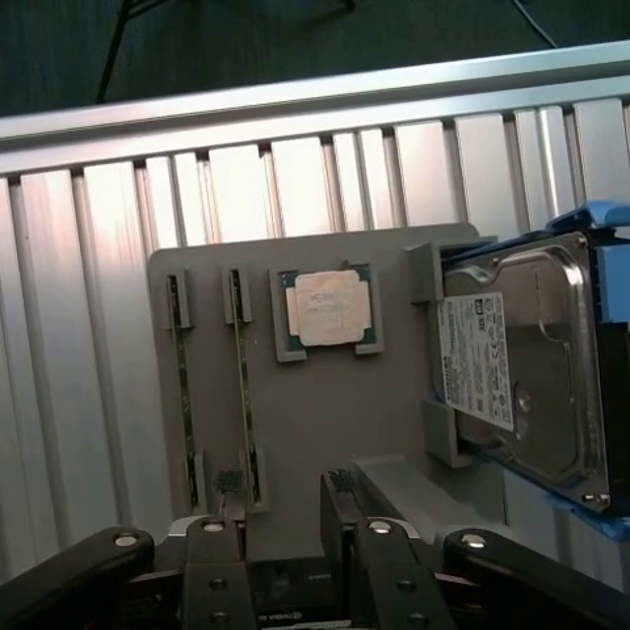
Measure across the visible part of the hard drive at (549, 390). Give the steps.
Physical size ≈ 10.3 cm
Edges: (546, 229), (551, 492)
Size in pixels = √((551 − 546)² + (492 − 229)²) = 263 px
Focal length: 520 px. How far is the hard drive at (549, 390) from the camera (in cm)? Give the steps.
Distance = focal length × physical size ÷ size in pixels = 520 × 10.3 ÷ 263 = 20.4 cm
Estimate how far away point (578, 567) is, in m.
0.33
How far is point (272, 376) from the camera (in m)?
0.32
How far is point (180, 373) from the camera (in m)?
0.31
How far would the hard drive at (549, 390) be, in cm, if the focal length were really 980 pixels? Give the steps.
Distance = focal length × physical size ÷ size in pixels = 980 × 10.3 ÷ 263 = 38.4 cm
